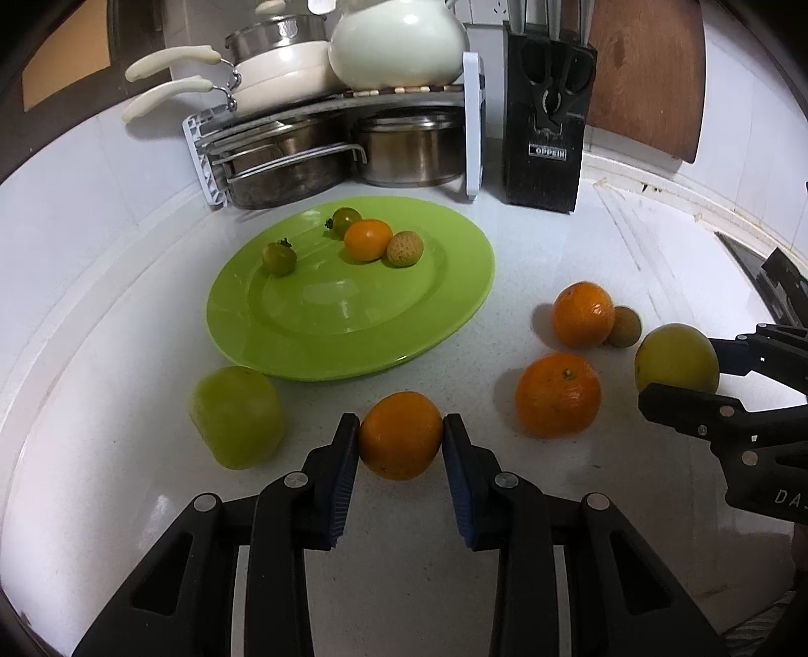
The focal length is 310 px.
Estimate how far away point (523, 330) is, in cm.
18.7
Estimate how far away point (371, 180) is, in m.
0.366
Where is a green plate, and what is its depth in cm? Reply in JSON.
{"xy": [338, 318], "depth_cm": 20.1}
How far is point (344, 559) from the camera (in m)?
0.109
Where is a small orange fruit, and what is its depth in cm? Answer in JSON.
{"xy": [402, 429], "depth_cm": 10.6}
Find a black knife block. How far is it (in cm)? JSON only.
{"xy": [545, 112], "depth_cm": 22.3}
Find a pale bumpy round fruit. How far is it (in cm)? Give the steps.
Location: (405, 249)
Edges: (387, 249), (423, 249)
Span in pixels = 423 - 387 = 36 px
Actual span: about 2.7 cm
Distance = focal length * actual span / span in pixels = 310 * 2.7 / 36 = 23.2 cm
